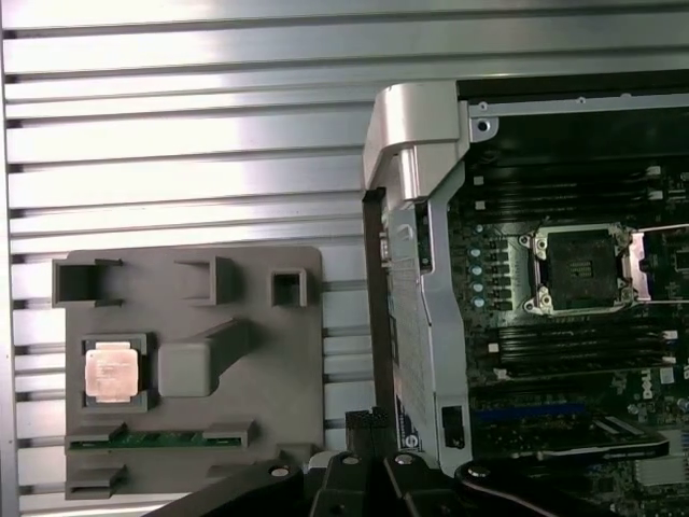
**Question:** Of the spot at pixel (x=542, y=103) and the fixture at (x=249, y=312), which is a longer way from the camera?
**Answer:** That would be the fixture at (x=249, y=312).

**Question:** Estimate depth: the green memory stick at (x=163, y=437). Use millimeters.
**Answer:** Looks like 350 mm.

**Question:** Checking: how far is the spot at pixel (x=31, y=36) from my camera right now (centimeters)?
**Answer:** That's 37.7 cm.

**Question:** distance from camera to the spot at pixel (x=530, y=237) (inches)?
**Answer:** 14.1 in, roughly.

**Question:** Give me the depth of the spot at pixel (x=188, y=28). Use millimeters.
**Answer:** It's 379 mm away.

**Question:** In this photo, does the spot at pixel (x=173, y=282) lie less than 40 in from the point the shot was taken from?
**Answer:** Yes.

